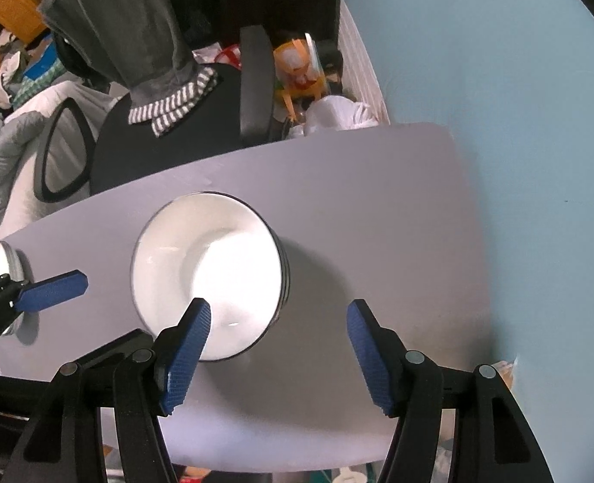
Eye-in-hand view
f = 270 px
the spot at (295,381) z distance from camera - 0.261 m
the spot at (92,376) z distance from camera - 0.066 m
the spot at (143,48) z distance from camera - 0.414 m
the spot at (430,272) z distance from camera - 0.266 m
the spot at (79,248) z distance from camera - 0.285 m
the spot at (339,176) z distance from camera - 0.278 m
